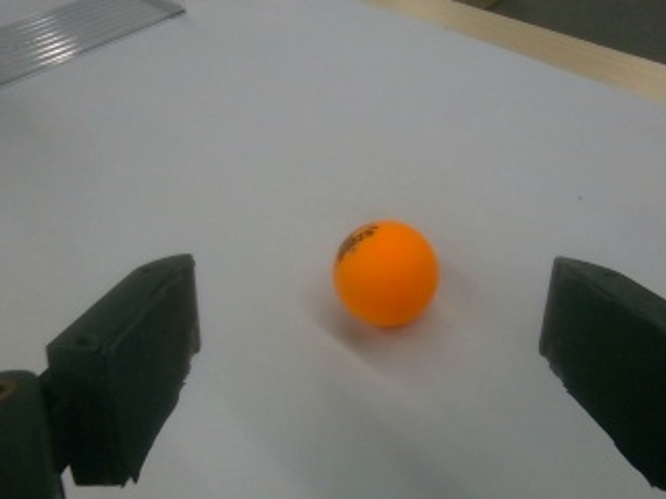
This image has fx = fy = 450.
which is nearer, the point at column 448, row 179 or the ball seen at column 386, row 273 ball seen at column 386, row 273
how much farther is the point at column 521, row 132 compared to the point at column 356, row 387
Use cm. 9.7
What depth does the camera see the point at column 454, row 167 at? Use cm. 24.9
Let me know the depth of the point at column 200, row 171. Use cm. 25.1
